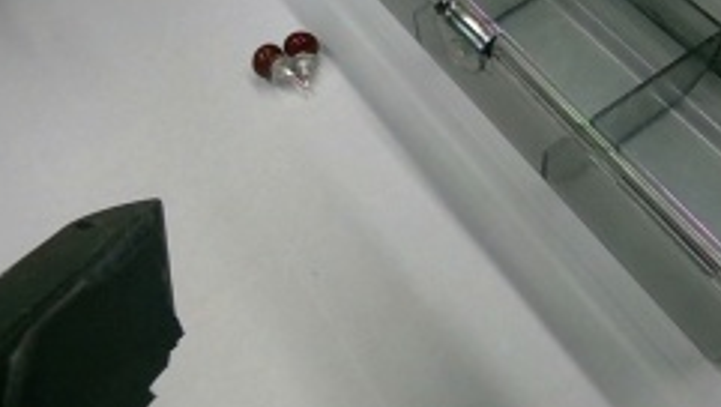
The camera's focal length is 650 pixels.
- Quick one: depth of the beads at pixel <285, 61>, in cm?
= 21.0
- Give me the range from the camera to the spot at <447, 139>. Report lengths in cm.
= 19.6
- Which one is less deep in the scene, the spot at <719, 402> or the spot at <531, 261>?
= spot at <719, 402>
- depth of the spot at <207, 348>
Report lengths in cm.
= 18.1
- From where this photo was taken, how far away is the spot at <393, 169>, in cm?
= 19.4
